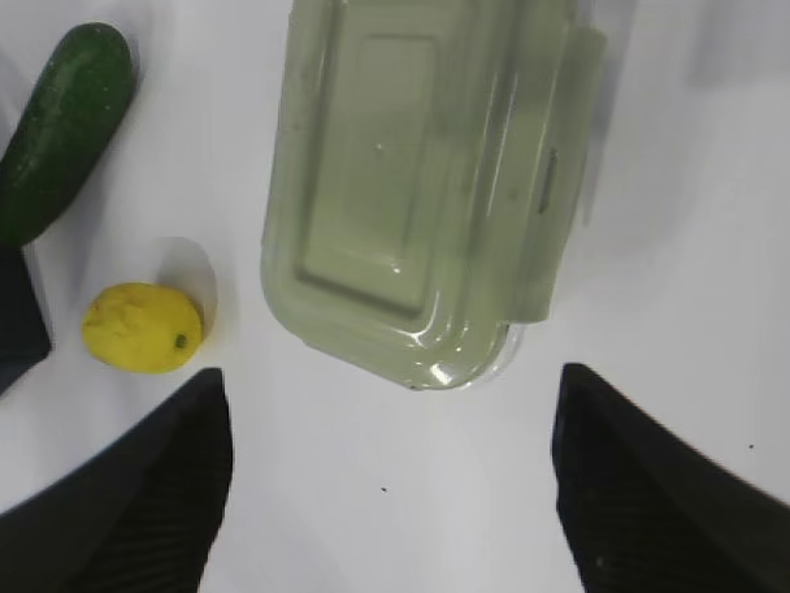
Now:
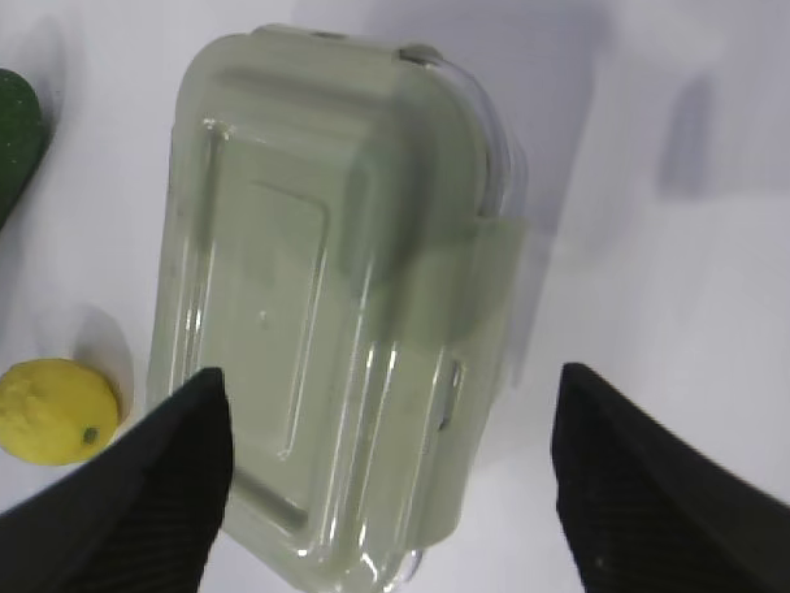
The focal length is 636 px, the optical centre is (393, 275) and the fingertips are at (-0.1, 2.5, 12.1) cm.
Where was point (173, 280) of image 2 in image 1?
[296, 134]
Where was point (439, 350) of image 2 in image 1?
[541, 129]
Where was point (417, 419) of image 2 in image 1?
[521, 200]
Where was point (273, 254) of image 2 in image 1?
[387, 93]
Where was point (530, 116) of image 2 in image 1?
out of view
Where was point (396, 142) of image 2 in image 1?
out of view
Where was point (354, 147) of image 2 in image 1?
out of view
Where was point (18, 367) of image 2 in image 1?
[110, 289]
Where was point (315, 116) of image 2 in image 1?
out of view
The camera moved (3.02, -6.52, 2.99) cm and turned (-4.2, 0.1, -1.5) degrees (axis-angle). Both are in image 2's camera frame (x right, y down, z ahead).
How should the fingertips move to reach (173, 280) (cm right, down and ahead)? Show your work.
Match in image 1: (296, 134)
Lens distortion: small
With the camera's turn undone = (296, 134) rotated by (4.2, -0.1, 1.5) degrees = (297, 82)
Shift in y = 82 - 280 = -198 px
Pixels from centre = 82 - 275 = -193 px
Depth = (focal length * move down - pixels from centre * move ahead) / shift = (636 * (-6.52) - (-193) * 2.99) / (-198) = (-4146.72 - (-577.07)) / (-198) = -3569.65 / (-198) = 18.0 cm
Right of the camera = (x - centre x) * depth / focal length = (173 - 393) * 18.0 / 636 = -6.2 cm
Down from the camera = (y - centre y) * depth / focal length = (280 - 275) * 18.0 / 636 = 0.1 cm
From the fingertips = (right, down, depth) - fingertips = (-6.2, 0.1, 18.0) - (-0.1, 2.5, 12.1) = (-6.1, -2.4, 5.9) cm
Between the fingers? no
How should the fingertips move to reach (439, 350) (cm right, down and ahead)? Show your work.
Match in image 1: (541, 129)
Lens distortion: small
With the camera's turn undone = (541, 129) rotated by (4.2, -0.1, 1.5) degrees = (547, 83)
Shift in y = 83 - 350 = -267 px
Pixels from centre = 83 - 275 = -192 px
Depth = (focal length * move down - pixels from centre * move ahead) / shift = (636 * (-6.52) - (-192) * 2.99) / (-267) = (-4146.72 - (-574.08)) / (-267) = -3572.64 / (-267) = 13.4 cm
Right of the camera = (x - centre x) * depth / focal length = (439 - 393) * 13.4 / 636 = 1.0 cm
Down from the camera = (y - centre y) * depth / focal length = (350 - 275) * 13.4 / 636 = 1.6 cm
From the fingertips = (right, down, depth) - fingertips = (1.0, 1.6, 13.4) - (-0.1, 2.5, 12.1) = (1.1, -0.9, 1.3) cm
Between the fingers? no
